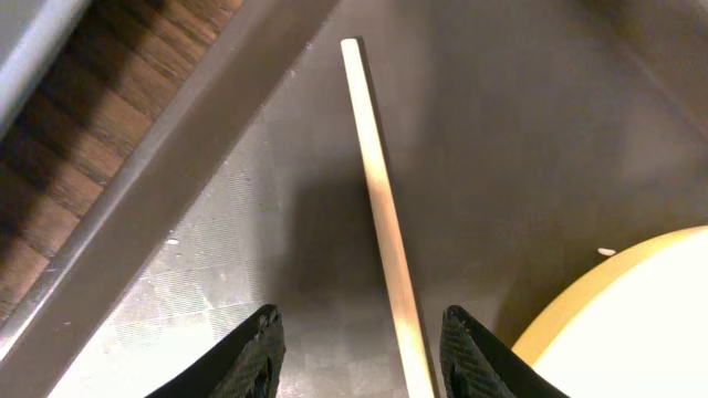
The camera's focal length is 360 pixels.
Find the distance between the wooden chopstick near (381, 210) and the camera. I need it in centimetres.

10.6 centimetres

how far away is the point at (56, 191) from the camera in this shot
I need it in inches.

3.6 inches

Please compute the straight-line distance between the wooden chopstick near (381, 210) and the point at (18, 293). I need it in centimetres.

9.9 centimetres

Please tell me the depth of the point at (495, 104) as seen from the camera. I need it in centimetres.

10.8 centimetres

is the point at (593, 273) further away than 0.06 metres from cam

Yes

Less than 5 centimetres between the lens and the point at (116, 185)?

No

